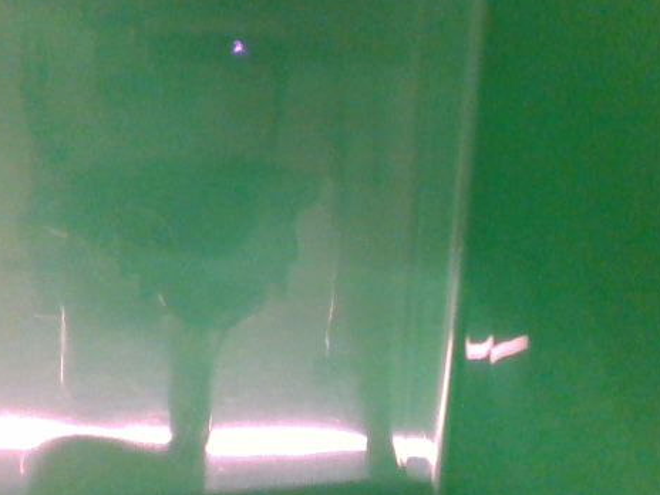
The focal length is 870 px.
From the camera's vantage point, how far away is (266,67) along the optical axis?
0.243m

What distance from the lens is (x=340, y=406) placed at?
270 millimetres

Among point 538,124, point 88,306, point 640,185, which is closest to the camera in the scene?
point 640,185

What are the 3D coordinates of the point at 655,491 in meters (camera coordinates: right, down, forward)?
(0.070, 0.052, 0.188)

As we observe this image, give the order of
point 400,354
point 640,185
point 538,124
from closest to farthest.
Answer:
1. point 640,185
2. point 538,124
3. point 400,354

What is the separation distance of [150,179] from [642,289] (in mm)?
132

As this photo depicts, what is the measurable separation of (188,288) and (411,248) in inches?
2.67

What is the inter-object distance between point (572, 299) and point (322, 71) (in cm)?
9.3

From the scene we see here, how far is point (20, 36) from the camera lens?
0.228m

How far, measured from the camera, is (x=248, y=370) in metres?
0.262

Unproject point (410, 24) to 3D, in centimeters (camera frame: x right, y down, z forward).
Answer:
(2.3, -6.3, 24.8)

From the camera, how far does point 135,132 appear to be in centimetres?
24.0

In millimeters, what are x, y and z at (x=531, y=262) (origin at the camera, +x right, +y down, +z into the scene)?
(53, 4, 231)

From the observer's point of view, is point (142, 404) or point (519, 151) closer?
point (519, 151)

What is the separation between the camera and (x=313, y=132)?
249 millimetres

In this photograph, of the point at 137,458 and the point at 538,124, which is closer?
the point at 538,124

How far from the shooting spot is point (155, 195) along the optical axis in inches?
9.63

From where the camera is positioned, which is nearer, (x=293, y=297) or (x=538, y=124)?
(x=538, y=124)

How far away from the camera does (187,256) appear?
0.250m

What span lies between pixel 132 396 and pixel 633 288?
144 millimetres

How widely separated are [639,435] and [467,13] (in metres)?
0.125

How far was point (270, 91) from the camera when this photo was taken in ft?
0.802

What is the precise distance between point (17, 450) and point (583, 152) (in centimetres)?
17.8
